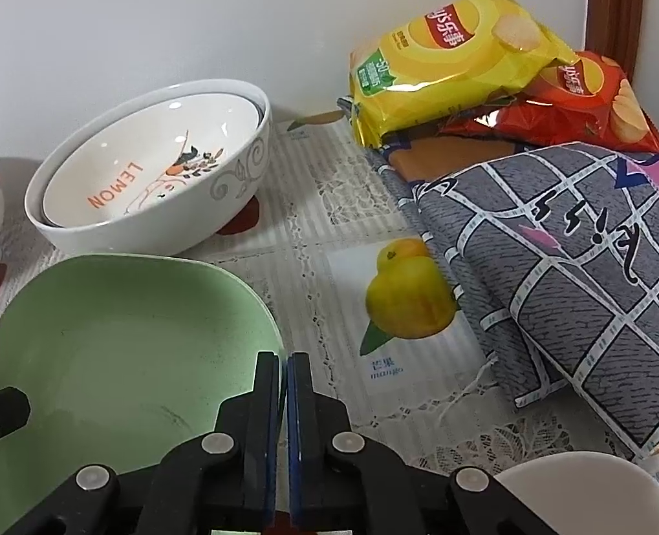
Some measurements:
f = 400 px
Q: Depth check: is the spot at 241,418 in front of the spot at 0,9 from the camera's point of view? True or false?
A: true
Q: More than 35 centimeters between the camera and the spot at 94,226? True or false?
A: false
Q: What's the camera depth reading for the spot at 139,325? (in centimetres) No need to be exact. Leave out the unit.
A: 16
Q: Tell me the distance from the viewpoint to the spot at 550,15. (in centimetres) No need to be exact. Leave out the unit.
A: 36
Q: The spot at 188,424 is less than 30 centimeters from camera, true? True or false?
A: true
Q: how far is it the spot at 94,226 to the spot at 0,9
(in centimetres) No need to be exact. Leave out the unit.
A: 27
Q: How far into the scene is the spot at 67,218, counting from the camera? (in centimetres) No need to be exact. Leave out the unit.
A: 25
